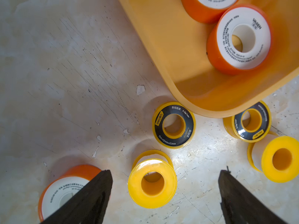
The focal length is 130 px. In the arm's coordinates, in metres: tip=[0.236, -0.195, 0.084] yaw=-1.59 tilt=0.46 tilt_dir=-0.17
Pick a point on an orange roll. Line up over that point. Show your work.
Orange roll: at (64, 190)
Where the gripper would land: (157, 147)
Error right in the picture ≈ -0.104 m
Error up in the picture ≈ -0.036 m
Picture right, in the arm's axes = (cos(yaw), sin(yaw)) = (cos(-1.59), sin(-1.59)) = (-0.019, -1.000)
Picture up, in the arm's axes = (-sin(yaw), cos(yaw)) = (1.000, -0.019)
Move = error right * picture right + error up * picture up = -0.104 * (-0.019, -1.000) + (-0.036) * (1.000, -0.019) = (-0.034, 0.105) m
Goal = tip + move = (0.236, -0.195) + (-0.034, 0.105) = (0.202, -0.090) m
Length of the move = sqrt((-0.034)^2 + 0.105^2) = 0.110 m
Already lined up (within 0.02 m)? 0.110 >= 0.02, so no
